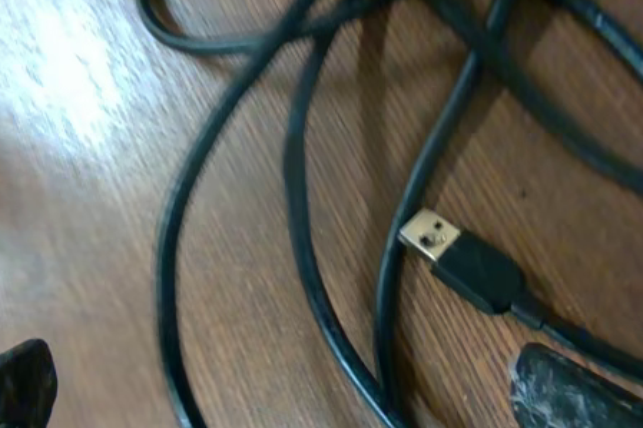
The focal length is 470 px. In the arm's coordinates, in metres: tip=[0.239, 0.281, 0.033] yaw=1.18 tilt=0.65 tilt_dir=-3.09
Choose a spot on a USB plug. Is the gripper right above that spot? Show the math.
USB plug: at (477, 271)
Going straight down, the gripper lands at: (327, 347)
Error right in the image ≈ 0.041 m
Error up in the image ≈ 0.022 m
Image right, in the arm's axes = (cos(yaw), sin(yaw)) = (cos(1.18), sin(1.18)) = (0.381, 0.925)
Image up, in the arm's axes = (-sin(yaw), cos(yaw)) = (-0.925, 0.381)
Move = error right · image right + error up · image up = 0.041 · (0.381, 0.925) + 0.022 · (-0.925, 0.381) = (-0.005, 0.046) m
Target = tip + move = (0.239, 0.281) + (-0.005, 0.046) = (0.234, 0.327) m
Distance to move = √((-0.005)² + 0.046²) = 0.046 m
Lined up (within 0.02 m)? 0.046 ≥ 0.02, so no
